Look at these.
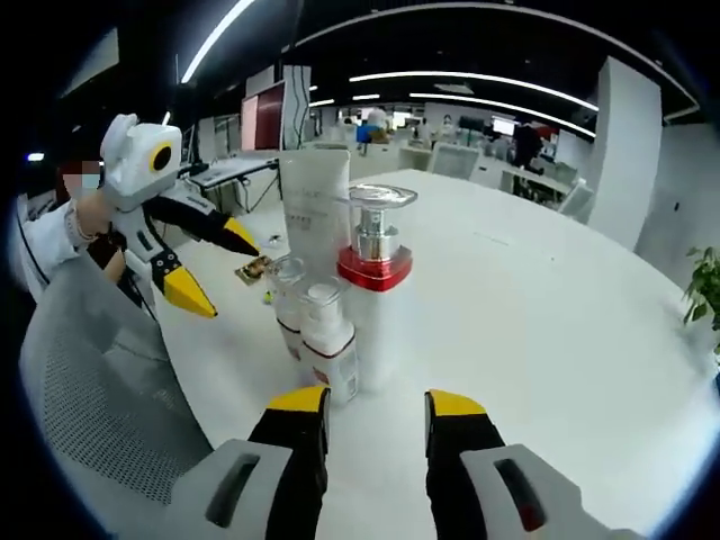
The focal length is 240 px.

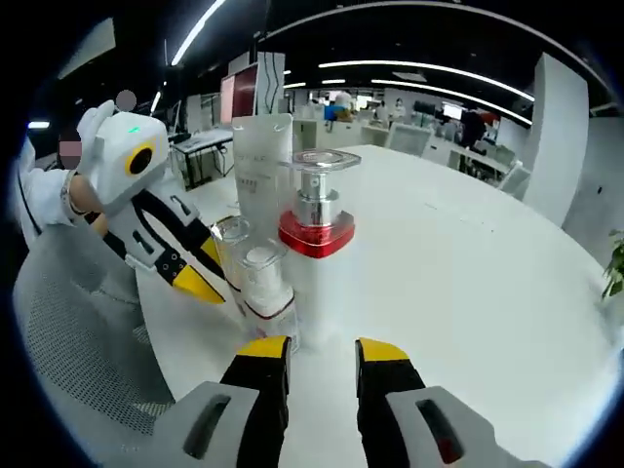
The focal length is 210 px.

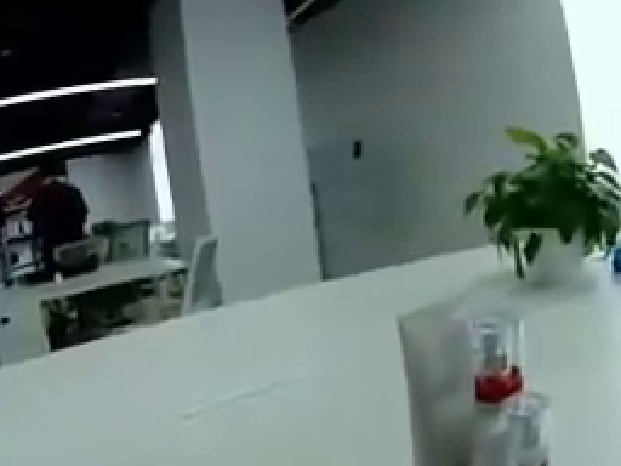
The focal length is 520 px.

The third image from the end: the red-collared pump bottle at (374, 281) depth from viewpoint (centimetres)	12.7
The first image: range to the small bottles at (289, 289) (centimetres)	13.9
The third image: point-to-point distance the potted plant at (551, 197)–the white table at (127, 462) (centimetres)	93.6
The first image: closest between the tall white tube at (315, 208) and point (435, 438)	point (435, 438)
